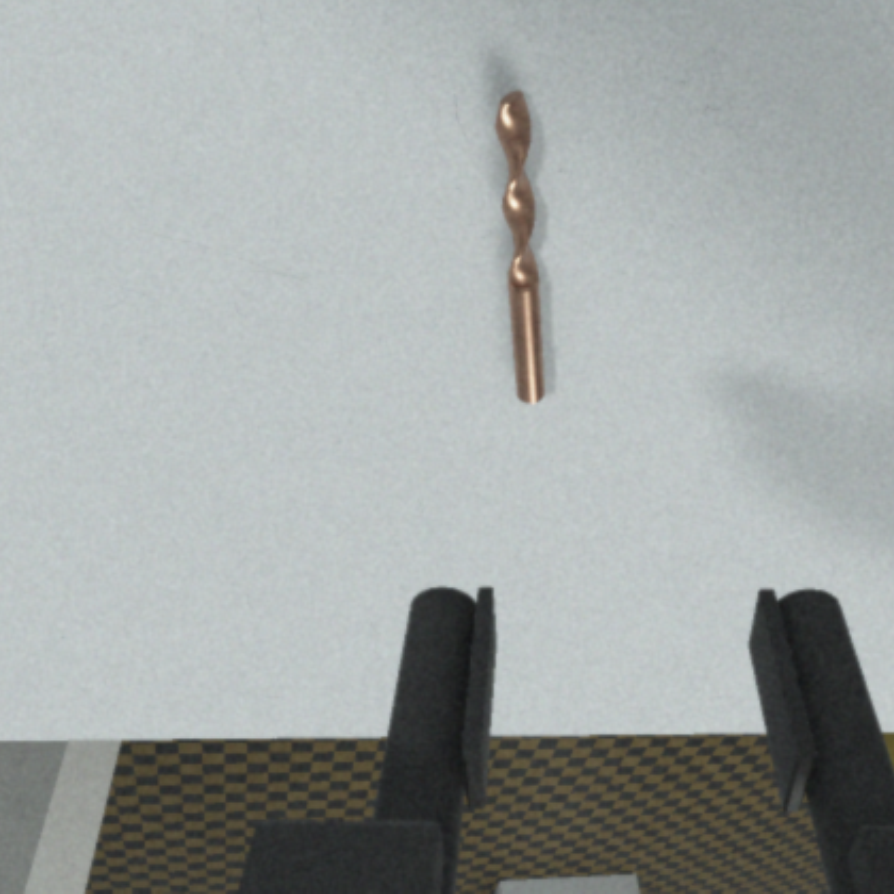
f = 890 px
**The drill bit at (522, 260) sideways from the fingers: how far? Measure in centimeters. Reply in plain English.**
To be in line with the drill bit at (522, 260), the fingertips should slide 2.0 centimeters left.

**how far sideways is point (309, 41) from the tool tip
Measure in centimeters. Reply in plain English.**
The side offset from the fingertips to point (309, 41) works out to 6.8 centimeters left.

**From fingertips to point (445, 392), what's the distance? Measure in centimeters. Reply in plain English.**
Measured at the fingertips, my distance to point (445, 392) is 14.9 centimeters.

